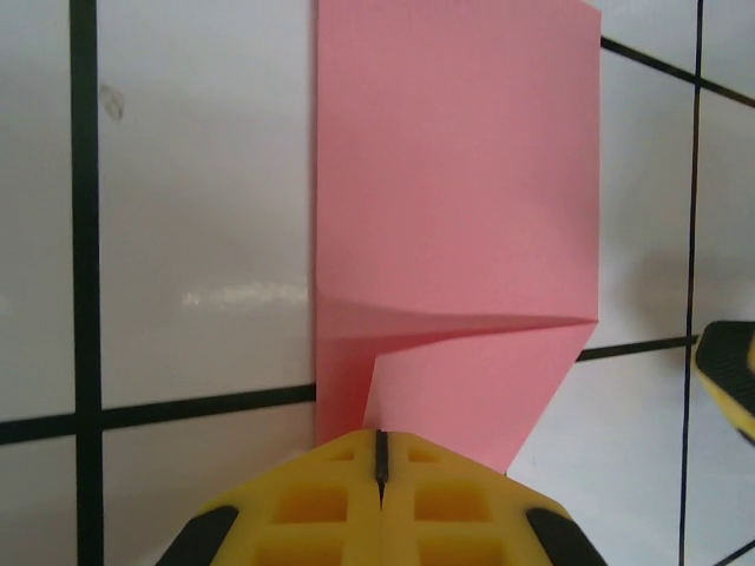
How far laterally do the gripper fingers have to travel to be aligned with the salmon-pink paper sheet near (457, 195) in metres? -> right by 0.019m
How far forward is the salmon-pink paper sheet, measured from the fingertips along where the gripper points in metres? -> 0.049m
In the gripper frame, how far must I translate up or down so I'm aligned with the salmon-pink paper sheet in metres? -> up by 0.040m
